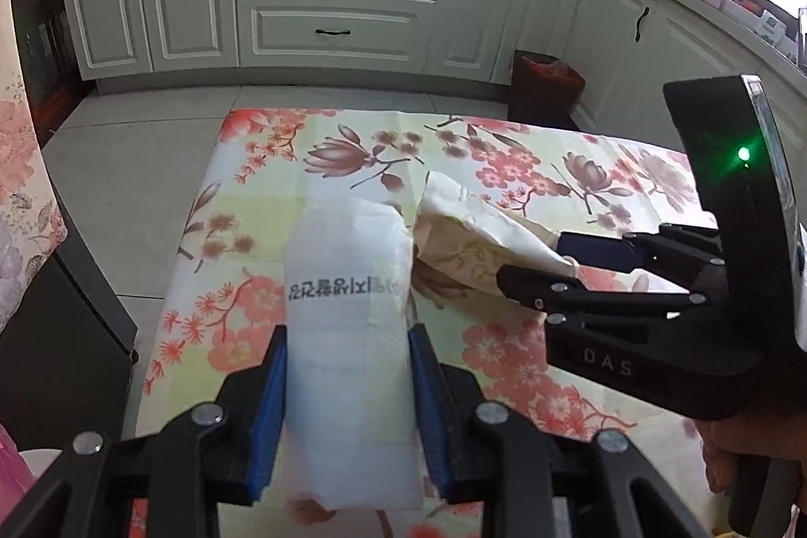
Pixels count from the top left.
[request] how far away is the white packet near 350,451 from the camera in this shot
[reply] 0.095 meters.
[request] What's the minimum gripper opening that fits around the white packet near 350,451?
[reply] 0.033 meters.
